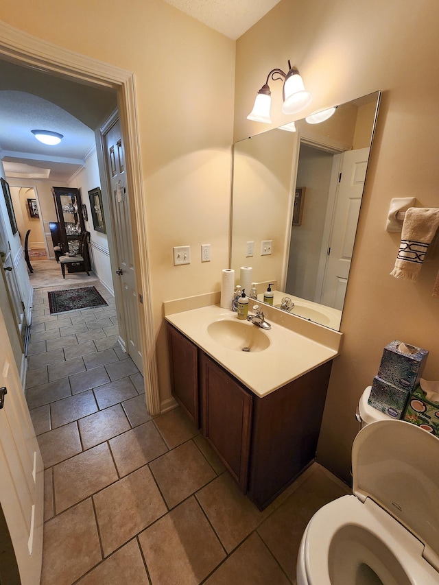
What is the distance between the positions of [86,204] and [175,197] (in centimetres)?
494

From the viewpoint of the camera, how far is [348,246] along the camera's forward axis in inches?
44.9

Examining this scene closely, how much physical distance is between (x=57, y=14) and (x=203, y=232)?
46.0 inches

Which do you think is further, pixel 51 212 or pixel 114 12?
pixel 51 212

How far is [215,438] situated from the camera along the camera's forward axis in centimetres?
140

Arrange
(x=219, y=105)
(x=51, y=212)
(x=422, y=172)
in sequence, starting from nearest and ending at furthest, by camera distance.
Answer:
1. (x=422, y=172)
2. (x=219, y=105)
3. (x=51, y=212)

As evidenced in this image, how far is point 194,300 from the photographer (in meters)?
1.76

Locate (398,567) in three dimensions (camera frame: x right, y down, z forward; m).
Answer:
(0.57, 0.87, 0.76)

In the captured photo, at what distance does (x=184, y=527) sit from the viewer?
1.19 m

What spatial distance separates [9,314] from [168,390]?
1.65 metres

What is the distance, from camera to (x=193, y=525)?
1.20 m

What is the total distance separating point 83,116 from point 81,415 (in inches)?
97.5

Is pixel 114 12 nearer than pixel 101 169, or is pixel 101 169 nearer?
pixel 114 12

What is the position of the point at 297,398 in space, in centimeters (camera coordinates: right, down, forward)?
(37, 51, 115)

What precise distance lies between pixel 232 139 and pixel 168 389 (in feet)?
6.19

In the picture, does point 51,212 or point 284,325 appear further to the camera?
point 51,212

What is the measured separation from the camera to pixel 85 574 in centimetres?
103

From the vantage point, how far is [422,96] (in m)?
0.85

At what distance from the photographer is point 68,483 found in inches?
54.5

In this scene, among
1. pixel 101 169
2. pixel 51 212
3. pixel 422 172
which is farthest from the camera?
pixel 51 212

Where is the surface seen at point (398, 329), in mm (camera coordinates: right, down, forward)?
(755, 156, 1017)

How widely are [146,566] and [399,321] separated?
152cm

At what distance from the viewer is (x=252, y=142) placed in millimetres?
1560
